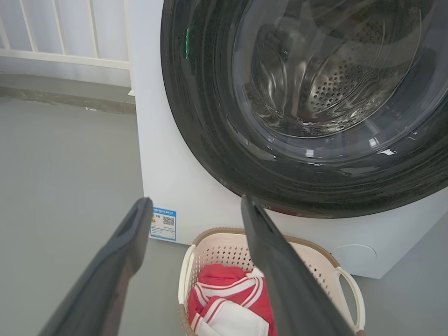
Find the depth of the basket seen at (222,254). (Unit: m)
0.498

I want the one farther from the camera, the white railing seen at (45,56) or the black washing machine door seen at (204,116).
white railing

how far away is the clothes seen at (227,289) from the camera in this shot
(Unit: m)
0.430

How far apart, point to point, are the white railing seen at (45,56) and pixel (283,89)? (Unit: m)
1.247

What distance separates the raised concrete step seen at (45,91) from the camera? (Unit: m)
1.073

Need the closer of pixel (206,150) and pixel (209,279) to the camera.
pixel (206,150)

Taking pixel (283,89) as the reference, how far behind it is pixel (164,246) in depth? (Unit: m)
0.204

